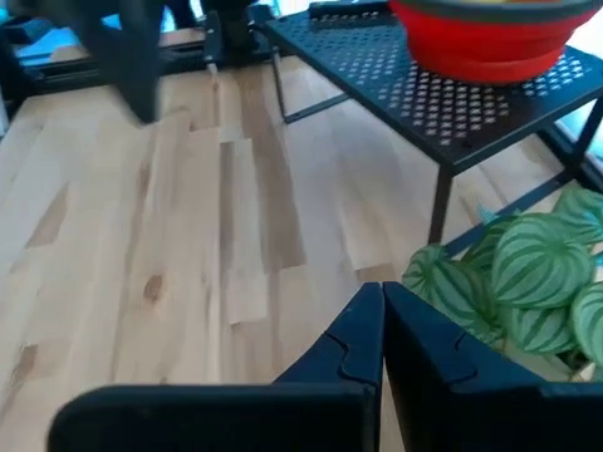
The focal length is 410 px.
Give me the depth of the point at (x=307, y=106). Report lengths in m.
Roughly 0.607 m from the viewpoint.

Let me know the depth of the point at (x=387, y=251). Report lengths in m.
Maybe 0.410 m.

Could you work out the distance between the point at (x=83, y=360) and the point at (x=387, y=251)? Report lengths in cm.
roughly 29.4 cm

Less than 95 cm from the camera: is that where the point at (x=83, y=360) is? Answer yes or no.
Yes

